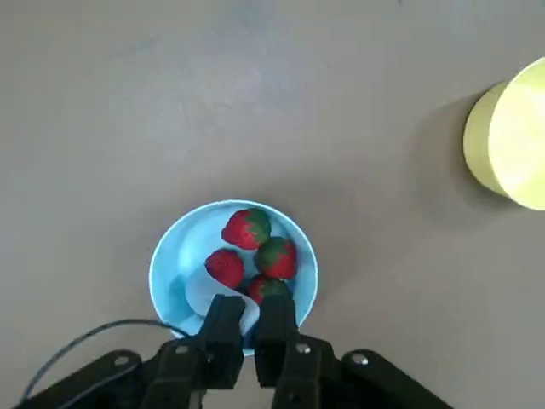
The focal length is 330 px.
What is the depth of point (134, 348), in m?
0.279
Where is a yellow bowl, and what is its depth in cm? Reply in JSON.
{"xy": [504, 134], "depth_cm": 29.4}
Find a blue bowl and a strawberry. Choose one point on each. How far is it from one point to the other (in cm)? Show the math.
Blue bowl: at (192, 239), depth ~ 25.9 cm
Strawberry: at (247, 230), depth ~ 24.0 cm
Gap across the image ~ 4.6 cm
Depth gap = 25.9 - 24.0 = 1.9 cm
Straight-line distance = sqrt(gap across the image**2 + depth gap**2) = sqrt(4.6**2 + 1.9**2) = 5.0 cm
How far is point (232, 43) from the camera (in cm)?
25.3
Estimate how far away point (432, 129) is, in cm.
28.6
